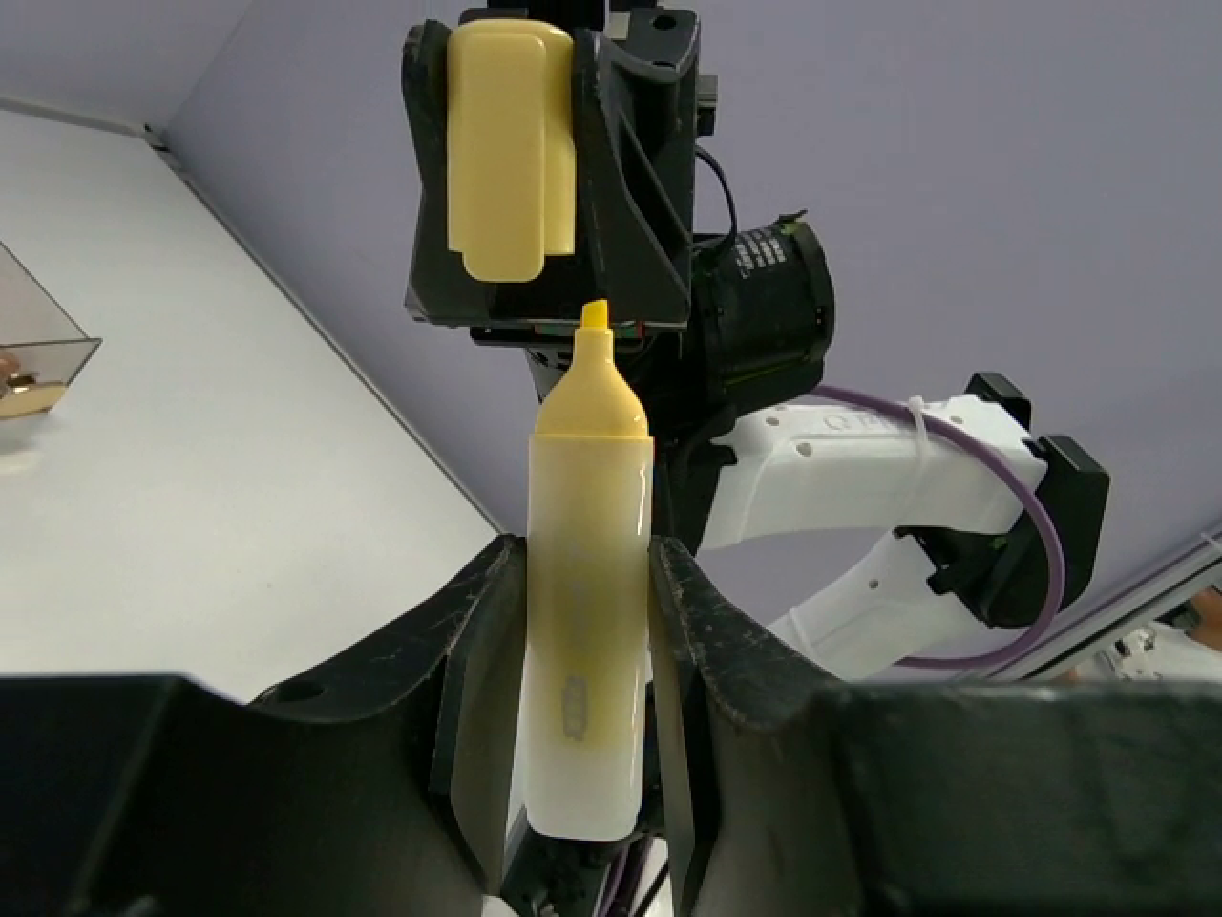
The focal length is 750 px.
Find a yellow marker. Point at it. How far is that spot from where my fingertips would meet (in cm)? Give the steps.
Where the fingertips would meet: at (587, 551), depth ≈ 14.9 cm
Yellow marker: at (592, 447), depth ≈ 13.9 cm
Forward = object depth − fingertip depth = 13.9 − 14.9 = -1.0 cm
Right of the fingertips ≈ 0.1 cm
Down from the fingertips ≈ -2.0 cm
Straight-line distance = √(forward² + right² + down²) = √((-1.0)² + 0.1² + (-2.0)²) = 2.2 cm
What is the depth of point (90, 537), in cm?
42.5
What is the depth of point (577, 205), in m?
0.152
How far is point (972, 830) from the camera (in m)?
0.030
